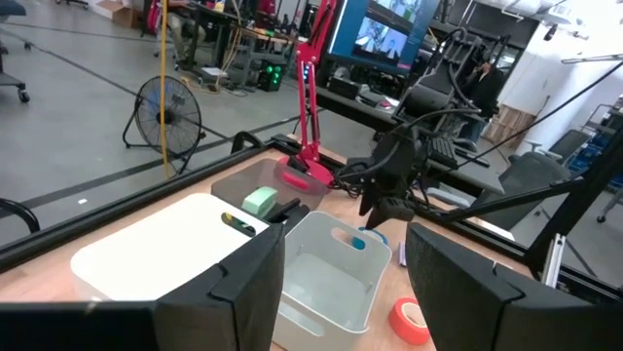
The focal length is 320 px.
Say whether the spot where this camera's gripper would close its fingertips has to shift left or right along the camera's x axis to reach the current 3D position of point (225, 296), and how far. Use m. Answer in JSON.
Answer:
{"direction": "left", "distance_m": 0.027}

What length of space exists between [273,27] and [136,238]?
5095mm

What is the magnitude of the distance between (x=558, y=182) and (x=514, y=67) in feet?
16.332

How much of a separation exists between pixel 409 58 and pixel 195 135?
5.134 feet

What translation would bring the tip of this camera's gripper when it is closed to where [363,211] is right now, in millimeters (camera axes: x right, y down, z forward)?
(91, 47, 537)

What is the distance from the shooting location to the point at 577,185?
2.218 ft

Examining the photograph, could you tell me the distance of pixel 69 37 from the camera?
422.6cm

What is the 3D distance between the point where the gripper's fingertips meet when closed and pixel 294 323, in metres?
0.266

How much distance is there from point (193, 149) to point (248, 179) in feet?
6.139

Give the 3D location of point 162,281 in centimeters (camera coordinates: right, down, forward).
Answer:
(-17.3, 11.7, 35.7)

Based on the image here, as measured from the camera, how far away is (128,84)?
340.2cm

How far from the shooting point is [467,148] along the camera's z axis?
141.0 centimetres

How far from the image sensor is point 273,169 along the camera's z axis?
0.623m

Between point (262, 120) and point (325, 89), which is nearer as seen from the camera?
point (325, 89)

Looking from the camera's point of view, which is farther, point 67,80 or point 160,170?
point 67,80

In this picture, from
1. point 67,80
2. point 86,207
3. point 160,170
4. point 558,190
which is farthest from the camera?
point 67,80

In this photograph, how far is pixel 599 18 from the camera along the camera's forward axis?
4.196 m

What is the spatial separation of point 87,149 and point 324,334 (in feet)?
7.994

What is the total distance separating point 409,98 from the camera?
51.4 centimetres

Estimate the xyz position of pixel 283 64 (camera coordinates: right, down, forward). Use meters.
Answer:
(-0.495, -1.857, 5.144)

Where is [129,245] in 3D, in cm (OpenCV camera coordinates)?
(-20.8, 7.5, 35.4)

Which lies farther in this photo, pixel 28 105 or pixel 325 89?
pixel 28 105

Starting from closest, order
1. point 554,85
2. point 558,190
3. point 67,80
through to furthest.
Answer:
point 558,190 → point 67,80 → point 554,85

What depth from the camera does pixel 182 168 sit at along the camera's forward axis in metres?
2.266

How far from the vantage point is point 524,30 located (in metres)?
4.545

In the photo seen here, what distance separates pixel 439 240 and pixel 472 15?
5.718 meters

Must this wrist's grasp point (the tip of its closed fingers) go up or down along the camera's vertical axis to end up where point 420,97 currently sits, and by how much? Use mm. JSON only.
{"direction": "up", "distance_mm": 151}
